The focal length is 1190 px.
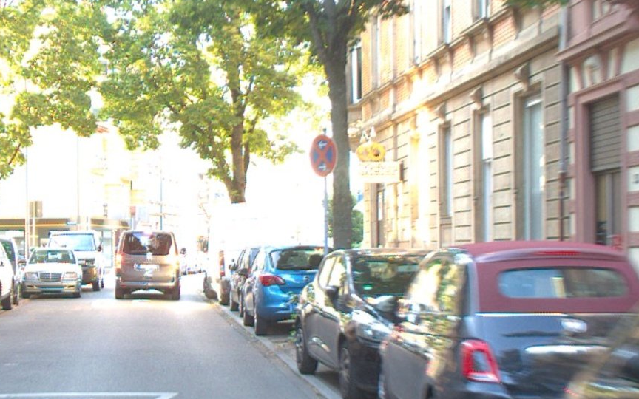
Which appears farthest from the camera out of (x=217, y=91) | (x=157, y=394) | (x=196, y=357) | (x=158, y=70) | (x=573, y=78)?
(x=217, y=91)

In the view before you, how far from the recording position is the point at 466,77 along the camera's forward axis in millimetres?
24772

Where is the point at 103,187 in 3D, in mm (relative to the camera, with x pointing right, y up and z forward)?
(-13645, 760, 74581)

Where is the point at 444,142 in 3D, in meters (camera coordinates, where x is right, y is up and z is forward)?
(2.82, 1.22, 27.72)

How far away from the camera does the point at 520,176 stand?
73.0 feet

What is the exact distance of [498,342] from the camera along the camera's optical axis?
23.4 feet

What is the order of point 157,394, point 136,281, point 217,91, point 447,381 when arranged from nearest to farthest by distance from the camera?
1. point 447,381
2. point 157,394
3. point 136,281
4. point 217,91

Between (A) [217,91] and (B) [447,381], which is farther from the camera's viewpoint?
(A) [217,91]

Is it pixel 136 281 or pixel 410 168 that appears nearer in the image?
pixel 410 168

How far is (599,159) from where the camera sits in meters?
18.7

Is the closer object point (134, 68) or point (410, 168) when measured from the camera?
point (410, 168)

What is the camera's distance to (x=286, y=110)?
37.6 m

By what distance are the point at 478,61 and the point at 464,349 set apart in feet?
58.2

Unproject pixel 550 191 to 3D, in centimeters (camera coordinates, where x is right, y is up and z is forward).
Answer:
(379, 13, 2037)

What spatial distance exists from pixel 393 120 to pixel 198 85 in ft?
18.1

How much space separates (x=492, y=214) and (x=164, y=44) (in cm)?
1255

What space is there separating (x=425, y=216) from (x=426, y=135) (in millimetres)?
1855

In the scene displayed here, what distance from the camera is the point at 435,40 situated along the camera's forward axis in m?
27.9

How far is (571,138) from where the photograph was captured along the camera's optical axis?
19346 millimetres

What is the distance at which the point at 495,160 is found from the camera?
2349cm

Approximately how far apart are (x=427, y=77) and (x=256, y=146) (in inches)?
384

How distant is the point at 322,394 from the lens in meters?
12.5

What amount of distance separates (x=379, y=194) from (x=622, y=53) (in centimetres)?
1826
